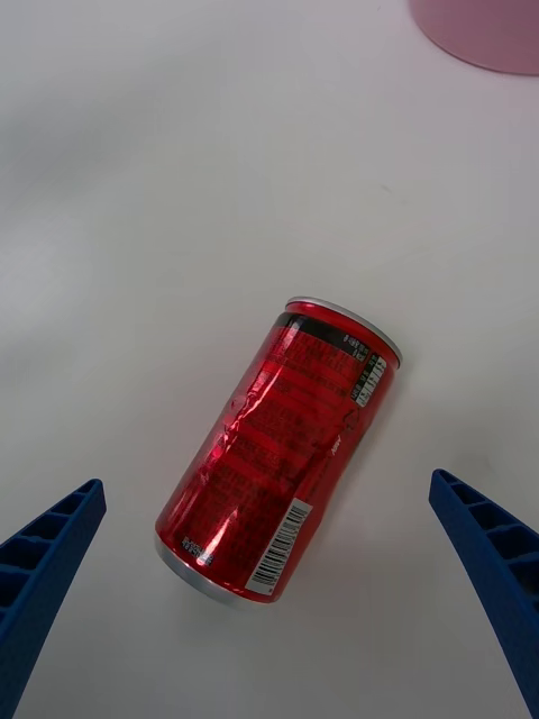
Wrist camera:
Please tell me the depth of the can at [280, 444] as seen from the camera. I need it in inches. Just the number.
5.8

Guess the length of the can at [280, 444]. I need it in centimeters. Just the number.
10.6

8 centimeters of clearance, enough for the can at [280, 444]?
yes

